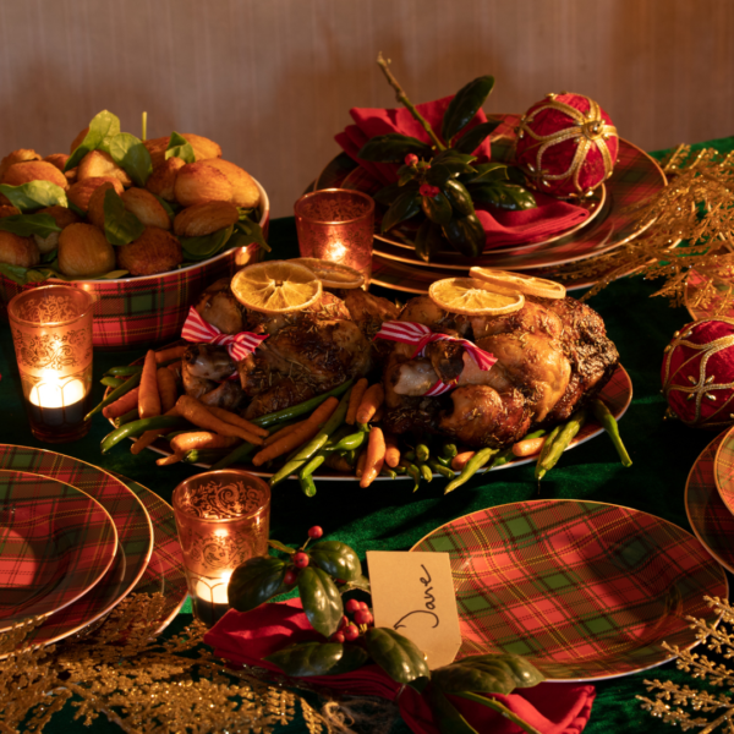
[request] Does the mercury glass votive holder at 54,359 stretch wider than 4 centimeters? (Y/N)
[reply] Y
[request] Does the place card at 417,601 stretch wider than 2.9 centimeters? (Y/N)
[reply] Y
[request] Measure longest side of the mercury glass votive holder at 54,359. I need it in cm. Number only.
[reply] 13.9
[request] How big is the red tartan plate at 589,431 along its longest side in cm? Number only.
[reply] 46.5
